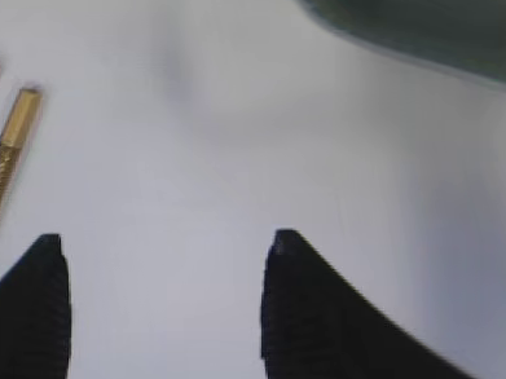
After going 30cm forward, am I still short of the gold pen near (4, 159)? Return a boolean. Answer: False
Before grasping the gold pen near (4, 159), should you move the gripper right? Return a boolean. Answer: False
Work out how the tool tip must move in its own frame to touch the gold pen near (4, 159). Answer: 8.6cm to the left, 9.6cm down, 21.9cm forward
